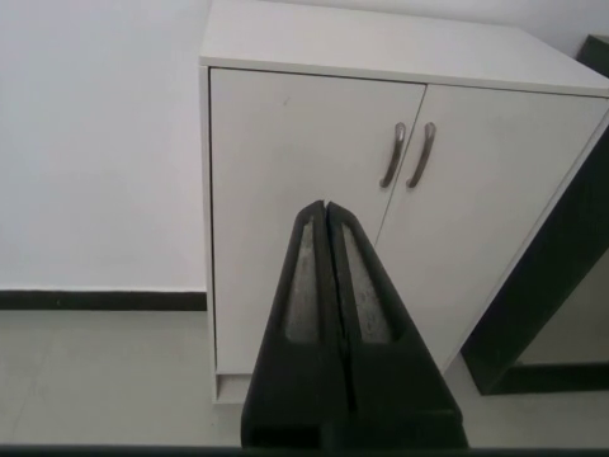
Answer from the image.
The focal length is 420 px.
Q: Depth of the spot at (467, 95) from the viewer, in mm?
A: 508
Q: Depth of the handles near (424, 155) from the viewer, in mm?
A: 541
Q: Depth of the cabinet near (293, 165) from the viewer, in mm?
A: 531
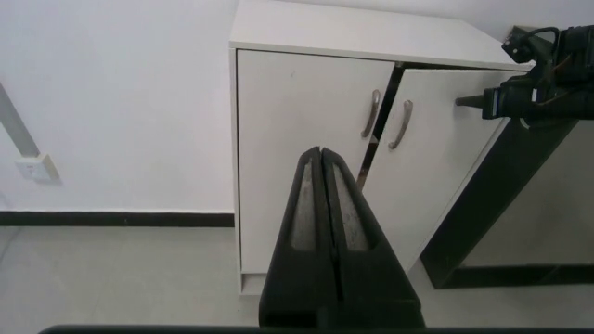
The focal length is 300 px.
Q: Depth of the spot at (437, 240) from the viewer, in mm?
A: 1047
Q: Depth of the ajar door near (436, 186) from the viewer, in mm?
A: 695
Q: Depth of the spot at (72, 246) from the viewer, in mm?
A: 1030
